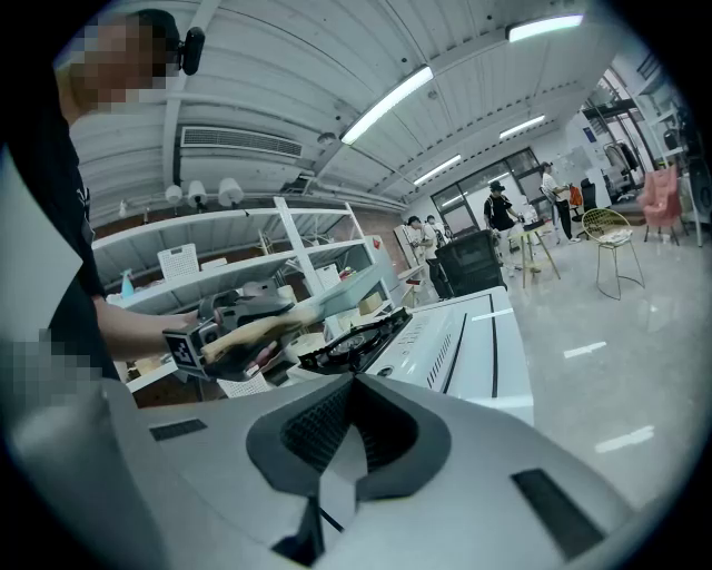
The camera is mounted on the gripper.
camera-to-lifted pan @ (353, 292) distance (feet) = 1
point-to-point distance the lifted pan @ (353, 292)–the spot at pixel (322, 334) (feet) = 4
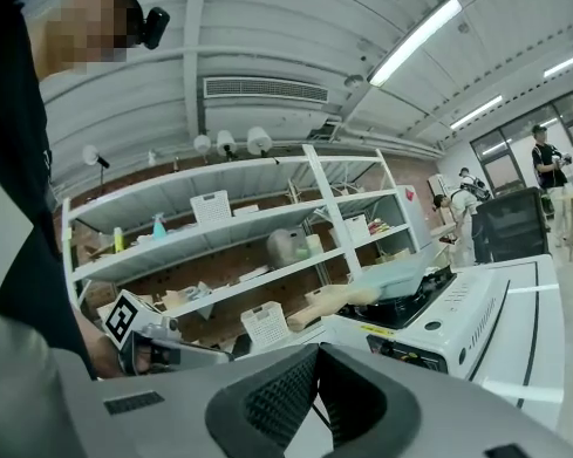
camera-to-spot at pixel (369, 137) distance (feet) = 9
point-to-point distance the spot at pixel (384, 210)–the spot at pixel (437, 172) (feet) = 12
